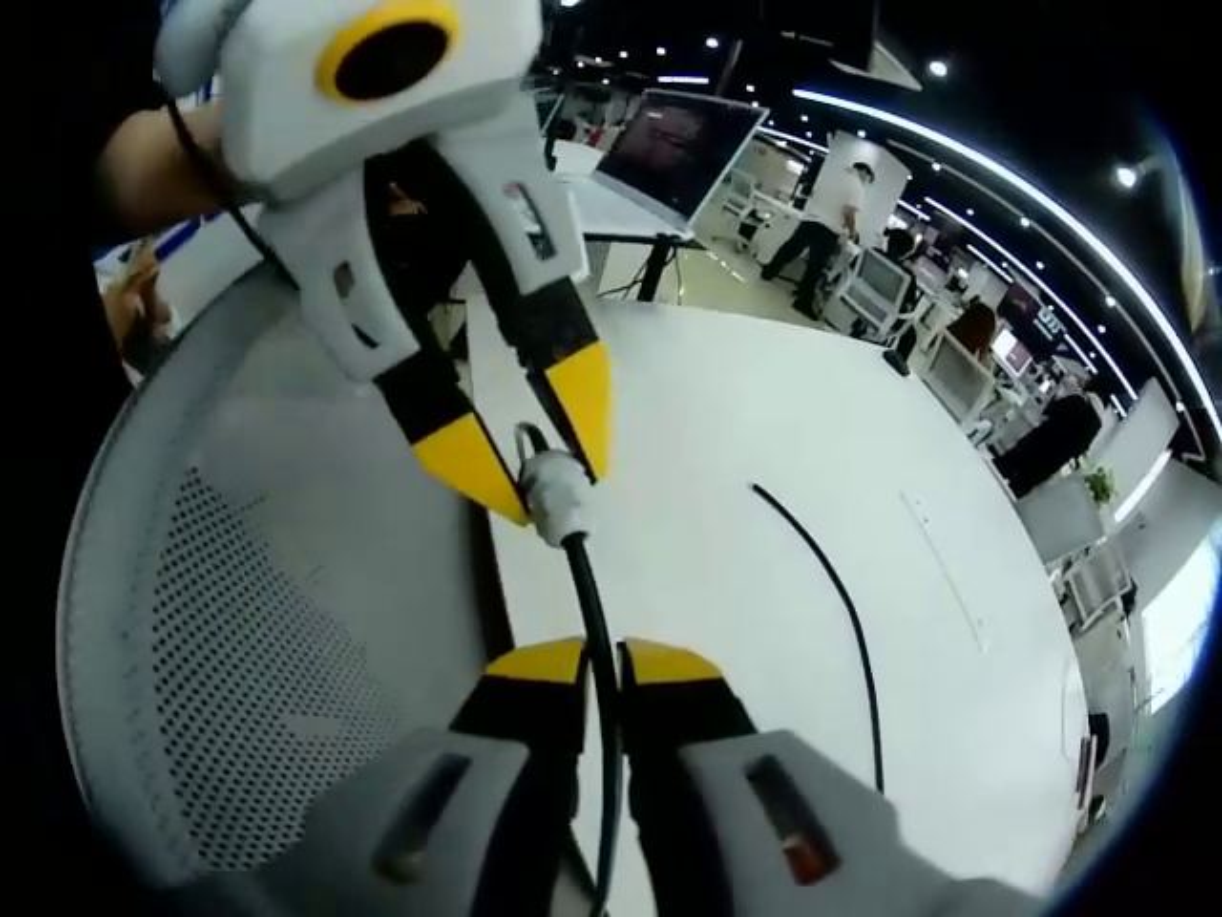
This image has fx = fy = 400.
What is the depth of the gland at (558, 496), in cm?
12.1
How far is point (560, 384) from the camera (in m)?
0.114
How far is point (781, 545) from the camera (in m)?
0.373
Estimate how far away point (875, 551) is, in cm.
40.3
